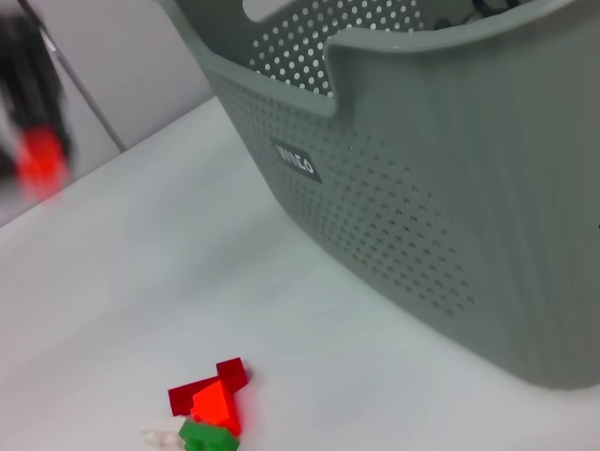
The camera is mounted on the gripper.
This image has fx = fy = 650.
Of the spot at pixel (424, 441) and the spot at pixel (497, 68), the more distant from the viewpoint is the spot at pixel (424, 441).
Relative to the camera, the spot at pixel (76, 409) sits at a depth of 45 centimetres.
Looking through the camera, the spot at pixel (185, 247) is about 55 centimetres away.
Measured from the camera, the closer of the spot at pixel (575, 412) and the spot at pixel (516, 134) is the spot at pixel (516, 134).
The distance between the lens and the spot at pixel (596, 252) is 24 centimetres.
The vector from the spot at pixel (596, 252) to the spot at pixel (575, 412) has a length of 10 centimetres.
The 3D distance between the spot at pixel (516, 134) and the spot at pixel (424, 441) comes to 18 centimetres.
